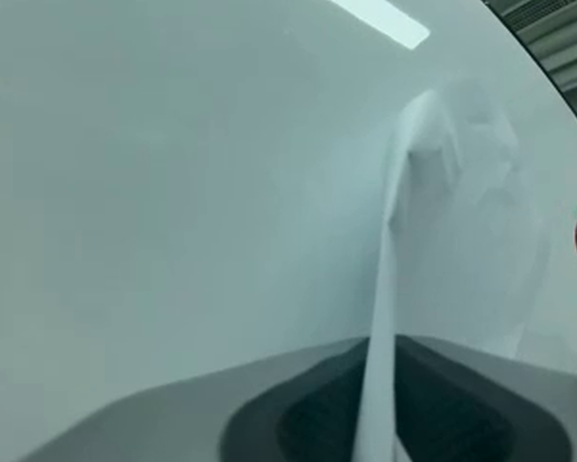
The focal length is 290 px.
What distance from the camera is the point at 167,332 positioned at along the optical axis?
10.6cm

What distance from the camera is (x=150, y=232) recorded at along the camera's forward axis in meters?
0.109

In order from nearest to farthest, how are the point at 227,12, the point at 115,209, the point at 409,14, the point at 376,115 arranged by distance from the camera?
the point at 115,209
the point at 227,12
the point at 376,115
the point at 409,14

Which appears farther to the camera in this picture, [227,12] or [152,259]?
[227,12]

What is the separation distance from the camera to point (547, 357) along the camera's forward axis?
19.8 cm

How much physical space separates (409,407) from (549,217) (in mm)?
299

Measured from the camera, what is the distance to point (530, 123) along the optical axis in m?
0.257

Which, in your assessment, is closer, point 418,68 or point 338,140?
point 338,140

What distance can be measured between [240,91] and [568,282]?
390 millimetres

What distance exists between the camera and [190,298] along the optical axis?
0.111m

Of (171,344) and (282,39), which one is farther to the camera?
(282,39)

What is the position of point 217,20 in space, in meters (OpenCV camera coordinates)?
(-0.042, -0.102, 0.128)

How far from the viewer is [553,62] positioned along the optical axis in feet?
3.779

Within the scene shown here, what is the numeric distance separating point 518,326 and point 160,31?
29.9 centimetres

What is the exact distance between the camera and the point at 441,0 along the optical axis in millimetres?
220

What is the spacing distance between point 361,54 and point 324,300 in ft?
0.489

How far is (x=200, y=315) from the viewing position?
0.111 meters

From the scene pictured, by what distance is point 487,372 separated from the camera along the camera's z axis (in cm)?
6.8

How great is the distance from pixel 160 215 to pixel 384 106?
0.445 feet

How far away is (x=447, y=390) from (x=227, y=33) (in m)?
0.172

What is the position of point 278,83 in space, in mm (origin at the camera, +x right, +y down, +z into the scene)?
(-8, -72, 136)

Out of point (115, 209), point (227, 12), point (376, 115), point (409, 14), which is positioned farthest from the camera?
point (409, 14)

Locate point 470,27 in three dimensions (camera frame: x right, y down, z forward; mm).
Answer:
(194, -235, 236)
